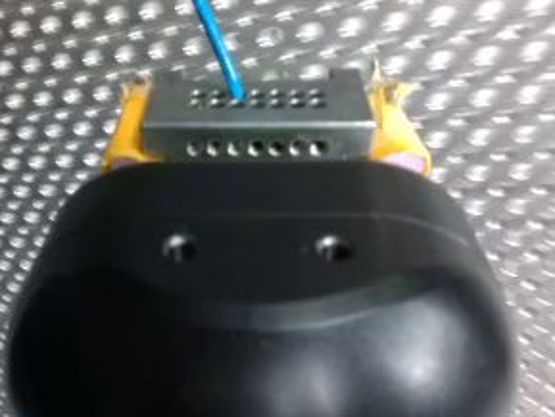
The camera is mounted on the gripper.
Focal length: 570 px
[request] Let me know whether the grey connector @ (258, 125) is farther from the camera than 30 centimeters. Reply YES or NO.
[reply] NO
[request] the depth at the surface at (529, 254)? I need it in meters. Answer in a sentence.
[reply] The surface at (529, 254) has a depth from the camera of 0.325 meters.
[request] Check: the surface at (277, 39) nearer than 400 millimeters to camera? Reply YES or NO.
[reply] YES
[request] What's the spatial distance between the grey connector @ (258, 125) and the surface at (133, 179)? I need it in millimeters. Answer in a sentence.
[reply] The actual distance between the grey connector @ (258, 125) and the surface at (133, 179) is close to 45 millimeters.
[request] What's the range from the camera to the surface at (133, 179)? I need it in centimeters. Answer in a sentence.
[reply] The estimated depth of the surface at (133, 179) from the camera is 10.5 centimeters.
